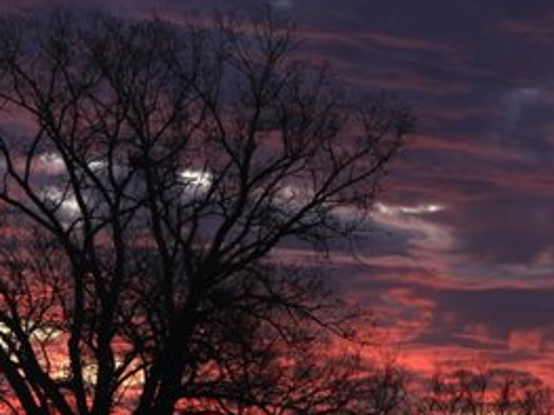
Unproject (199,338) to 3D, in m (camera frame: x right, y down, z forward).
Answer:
(-1.81, 3.02, 33.92)

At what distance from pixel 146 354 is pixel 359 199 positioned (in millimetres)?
6388

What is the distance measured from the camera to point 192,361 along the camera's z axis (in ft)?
111

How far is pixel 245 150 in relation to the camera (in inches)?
1416

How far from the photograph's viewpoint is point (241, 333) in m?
33.8

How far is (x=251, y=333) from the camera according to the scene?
34282 millimetres

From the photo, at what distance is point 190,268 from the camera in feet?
116

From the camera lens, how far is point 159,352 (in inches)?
1329

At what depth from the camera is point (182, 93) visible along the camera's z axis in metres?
35.9

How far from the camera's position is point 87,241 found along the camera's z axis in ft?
117

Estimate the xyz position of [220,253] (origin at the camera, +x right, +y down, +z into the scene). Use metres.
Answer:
(-1.38, 1.12, 35.40)

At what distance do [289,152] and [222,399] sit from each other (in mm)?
6281

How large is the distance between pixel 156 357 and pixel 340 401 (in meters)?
4.44

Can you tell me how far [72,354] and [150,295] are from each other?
2.29 metres

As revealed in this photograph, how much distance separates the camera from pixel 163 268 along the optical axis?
35739mm

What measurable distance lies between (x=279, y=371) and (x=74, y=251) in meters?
5.73

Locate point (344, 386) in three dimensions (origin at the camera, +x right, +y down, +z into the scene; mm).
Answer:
(1594, 4238, 34819)

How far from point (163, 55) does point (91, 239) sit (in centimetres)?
488
